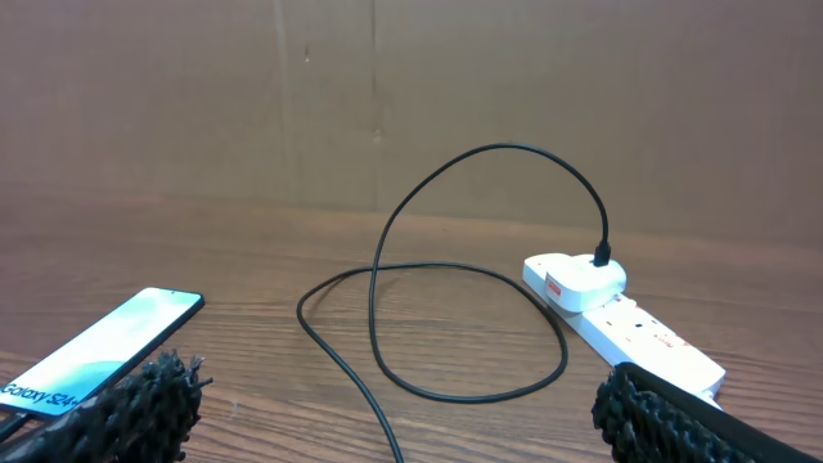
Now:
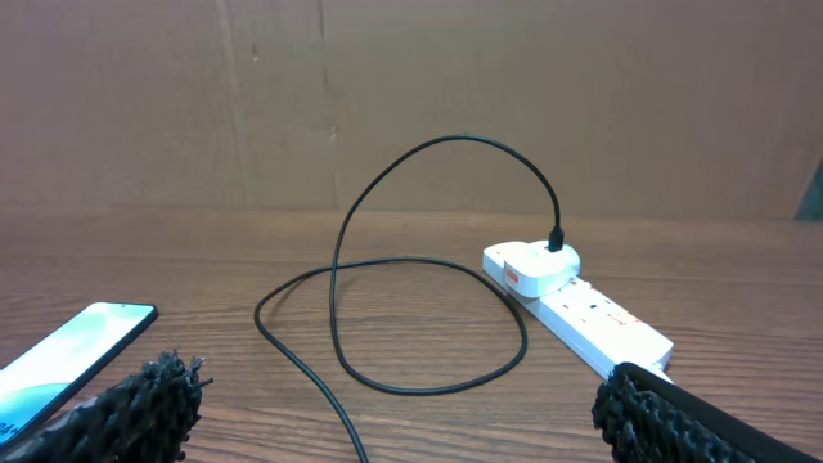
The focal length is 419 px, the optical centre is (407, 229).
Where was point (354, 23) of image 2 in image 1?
[405, 28]
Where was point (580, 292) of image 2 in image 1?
[625, 310]
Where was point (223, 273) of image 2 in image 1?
[266, 267]
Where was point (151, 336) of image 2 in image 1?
[197, 323]
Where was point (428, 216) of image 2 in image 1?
[468, 223]
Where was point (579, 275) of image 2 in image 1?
[624, 292]
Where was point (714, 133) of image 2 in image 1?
[777, 151]
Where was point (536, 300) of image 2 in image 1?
[578, 315]
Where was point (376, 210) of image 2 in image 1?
[415, 213]
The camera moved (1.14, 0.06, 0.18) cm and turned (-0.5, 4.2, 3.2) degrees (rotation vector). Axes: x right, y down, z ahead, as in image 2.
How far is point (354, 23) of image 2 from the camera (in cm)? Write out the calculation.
Same point in image 1: (405, 28)
Lens distortion: small
Without the rotation = (405, 28) rotated by (0.5, -4.2, -3.2) degrees = (363, 24)
Parallax in x = 363 - 354 = 9 px, too small to triangulate
Depth by eye ~ 54.1 cm
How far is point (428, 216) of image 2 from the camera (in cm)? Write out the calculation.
Same point in image 1: (468, 223)
Lens distortion: small
Without the rotation = (468, 223) rotated by (0.5, -4.2, -3.2) degrees = (436, 217)
Parallax in x = 436 - 428 = 8 px, too small to triangulate
Depth by eye ~ 61.9 cm
